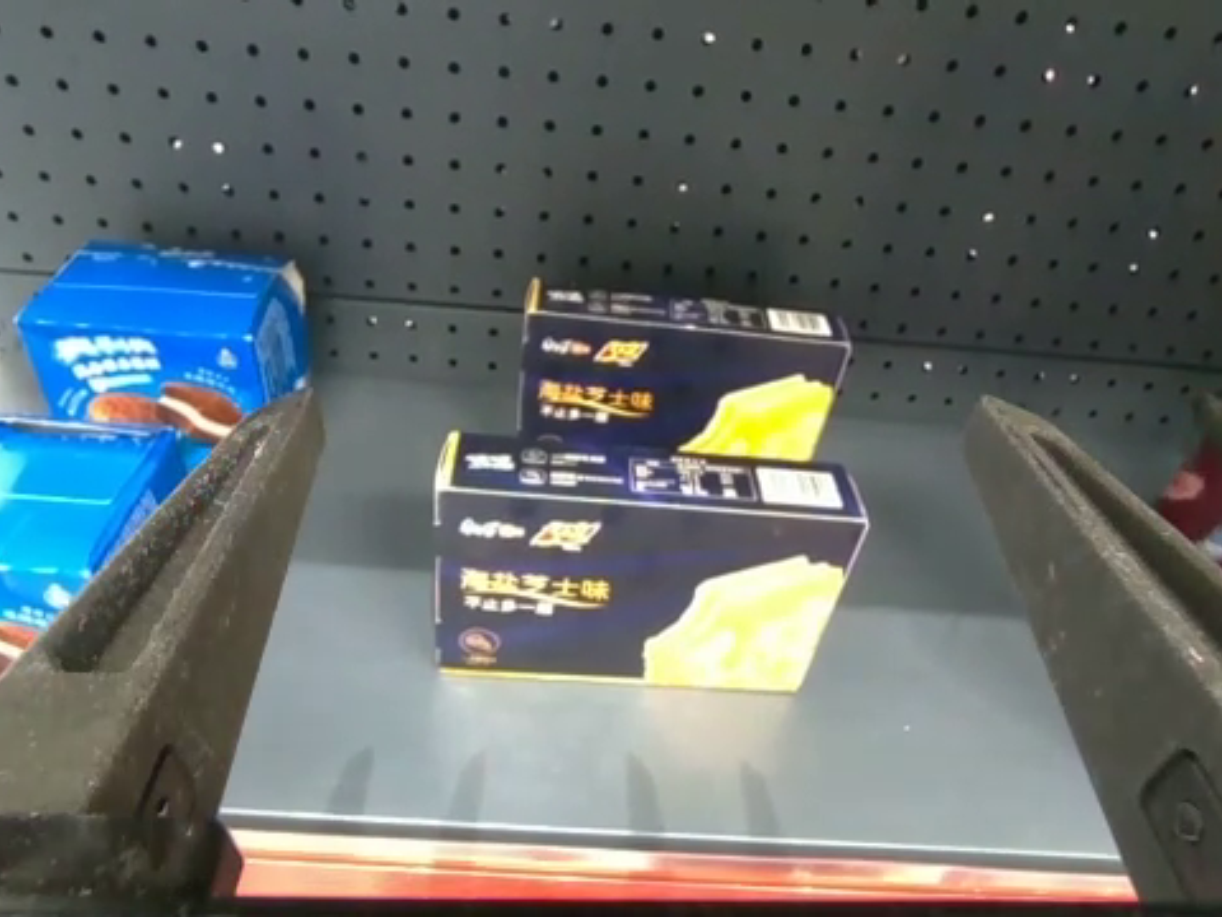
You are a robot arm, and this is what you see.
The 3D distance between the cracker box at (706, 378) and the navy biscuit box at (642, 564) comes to 13.2 cm.
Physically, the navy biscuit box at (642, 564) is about 15.8 cm in length.
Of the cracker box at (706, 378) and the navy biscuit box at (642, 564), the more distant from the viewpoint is the cracker box.
